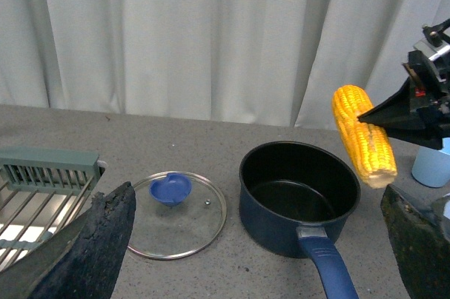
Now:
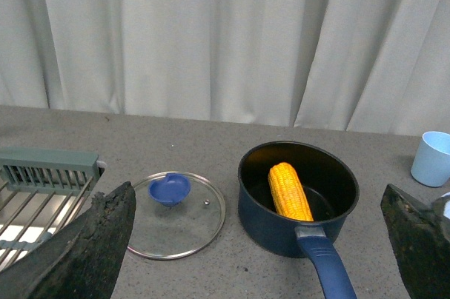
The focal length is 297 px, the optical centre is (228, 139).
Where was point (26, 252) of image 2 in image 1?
[26, 251]
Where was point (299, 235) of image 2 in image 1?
[300, 235]
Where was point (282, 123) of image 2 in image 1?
[283, 123]
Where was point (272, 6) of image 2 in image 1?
[273, 6]
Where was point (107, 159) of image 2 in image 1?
[107, 159]
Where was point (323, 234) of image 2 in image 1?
[325, 235]
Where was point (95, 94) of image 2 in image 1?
[95, 93]
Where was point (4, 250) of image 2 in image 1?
[5, 250]
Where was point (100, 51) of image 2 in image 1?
[101, 50]
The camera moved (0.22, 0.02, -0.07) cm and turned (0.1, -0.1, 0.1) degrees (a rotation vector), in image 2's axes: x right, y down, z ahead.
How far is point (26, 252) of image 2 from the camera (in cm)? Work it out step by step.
Same point in image 1: (26, 251)
Lens distortion: small
Corrected for the turn = (26, 251) rotated by (-0.1, 0.1, -0.1) degrees = (27, 252)
Parallax in x = 27 - 26 = 1 px, too small to triangulate
Depth by eye ~ 45.2 cm
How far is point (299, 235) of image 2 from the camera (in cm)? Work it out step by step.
Same point in image 1: (300, 235)
Lens distortion: small
Corrected for the turn = (300, 235) rotated by (-0.1, 0.1, -0.1) degrees = (301, 235)
Parallax in x = 301 - 299 = 2 px, too small to triangulate
Depth by eye ~ 35.0 cm
